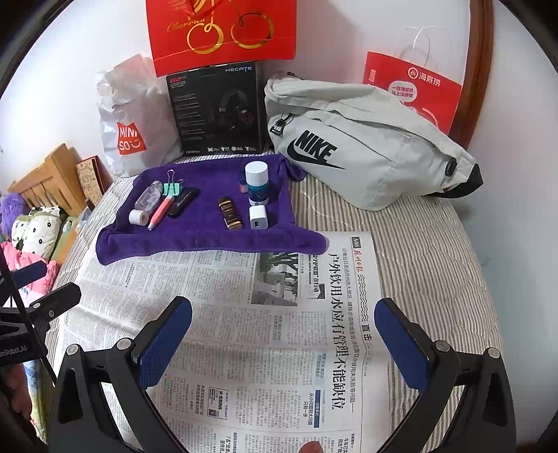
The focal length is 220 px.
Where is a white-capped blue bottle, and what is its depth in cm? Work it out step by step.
Location: (256, 170)
Endpoints: (246, 184), (268, 182)
Apparent size = sqrt((268 - 246)**2 + (184 - 182)**2) = 22 px
Actual size ~ 3.5 cm
Depth = focal length * actual size / apparent size = 220 * 3.5 / 22 = 35.0 cm
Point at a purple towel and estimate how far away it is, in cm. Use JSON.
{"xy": [121, 236], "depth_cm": 29.2}
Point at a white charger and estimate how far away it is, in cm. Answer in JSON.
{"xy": [258, 216], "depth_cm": 32.2}
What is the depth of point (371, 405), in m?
0.176
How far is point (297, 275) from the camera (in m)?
0.292
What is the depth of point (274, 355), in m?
0.210
